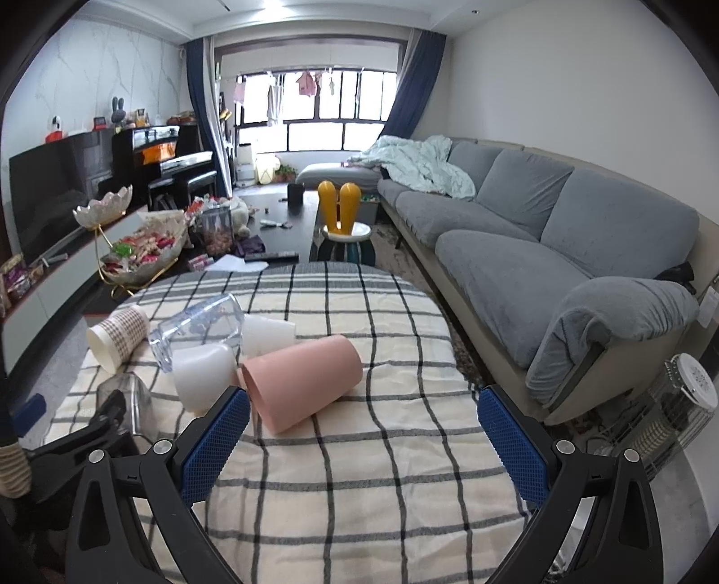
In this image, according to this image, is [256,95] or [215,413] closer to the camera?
[215,413]

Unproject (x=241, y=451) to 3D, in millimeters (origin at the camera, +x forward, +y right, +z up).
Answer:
(219, -116, -135)

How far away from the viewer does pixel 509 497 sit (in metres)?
0.188

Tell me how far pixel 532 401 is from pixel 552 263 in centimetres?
59.6

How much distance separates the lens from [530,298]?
63.0 centimetres

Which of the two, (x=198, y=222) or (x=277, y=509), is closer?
(x=277, y=509)

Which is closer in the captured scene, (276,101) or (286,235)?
(286,235)

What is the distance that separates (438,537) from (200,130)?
380.7 centimetres

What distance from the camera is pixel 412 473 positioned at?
21.7 centimetres

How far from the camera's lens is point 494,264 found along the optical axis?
0.788m

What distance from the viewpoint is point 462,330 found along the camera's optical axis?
3.760ft

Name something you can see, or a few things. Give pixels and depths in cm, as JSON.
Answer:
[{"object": "round desk", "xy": [360, 517], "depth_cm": 18.1}, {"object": "grey sofa", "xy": [539, 234], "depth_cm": 120.4}]

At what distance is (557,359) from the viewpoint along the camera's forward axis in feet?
1.474

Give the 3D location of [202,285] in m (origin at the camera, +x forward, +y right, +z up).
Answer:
(0.453, -0.300, 0.045)

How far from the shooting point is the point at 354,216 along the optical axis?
51.62 inches

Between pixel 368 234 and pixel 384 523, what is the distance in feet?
4.484

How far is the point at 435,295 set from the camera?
1400mm

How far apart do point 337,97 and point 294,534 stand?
4.718 metres
